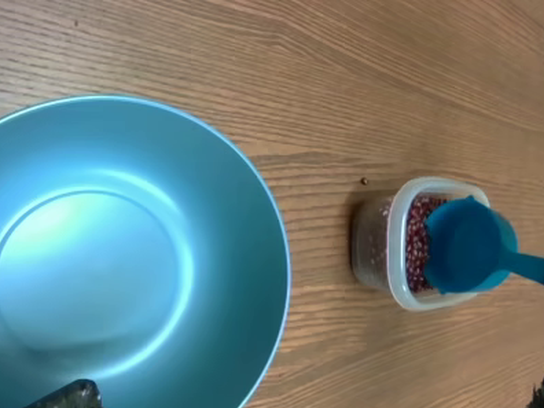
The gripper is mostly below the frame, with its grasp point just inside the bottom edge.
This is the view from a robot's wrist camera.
* **fingertip-to-bowl at (85, 249) lateral offset:** 128 millimeters to the left
* **remaining end effector advance to the small blue scoop:** 280 millimeters
* **the small blue scoop lateral offset from the gripper axis:** 135 millimeters to the right
